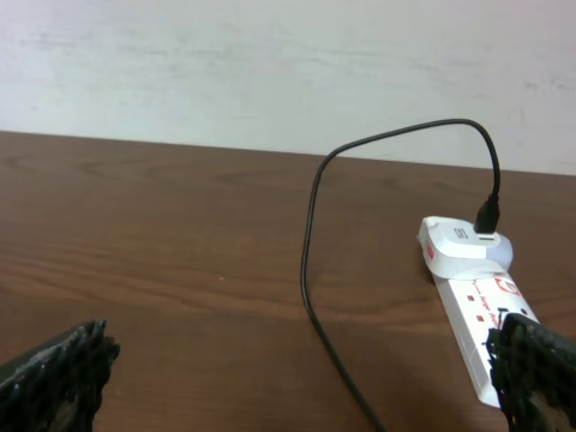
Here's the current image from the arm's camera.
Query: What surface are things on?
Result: They are on a brown wood-grain surface.
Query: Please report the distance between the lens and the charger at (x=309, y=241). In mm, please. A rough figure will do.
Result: 409 mm
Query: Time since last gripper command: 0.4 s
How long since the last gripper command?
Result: It has been 0.4 s since the last gripper command.
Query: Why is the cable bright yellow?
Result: The cable is actually black, not yellow.
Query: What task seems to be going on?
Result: The robot seems to be handling a cable and plug at a white power strip.
